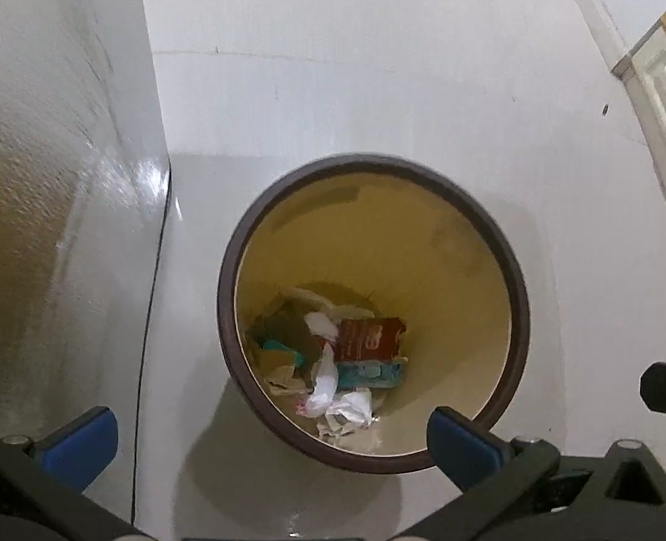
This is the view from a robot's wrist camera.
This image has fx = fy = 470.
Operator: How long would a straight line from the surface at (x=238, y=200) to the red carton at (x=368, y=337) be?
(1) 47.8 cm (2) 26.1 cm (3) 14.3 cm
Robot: 2
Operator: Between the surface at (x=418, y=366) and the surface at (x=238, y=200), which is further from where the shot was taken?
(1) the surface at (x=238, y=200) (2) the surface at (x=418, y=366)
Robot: 1
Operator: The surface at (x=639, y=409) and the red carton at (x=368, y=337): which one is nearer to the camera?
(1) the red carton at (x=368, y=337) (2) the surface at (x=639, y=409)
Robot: 1
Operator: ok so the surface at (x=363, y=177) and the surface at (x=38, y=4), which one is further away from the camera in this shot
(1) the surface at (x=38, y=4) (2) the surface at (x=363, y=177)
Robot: 2
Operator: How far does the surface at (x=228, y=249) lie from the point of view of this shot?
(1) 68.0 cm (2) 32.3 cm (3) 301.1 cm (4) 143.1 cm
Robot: 2
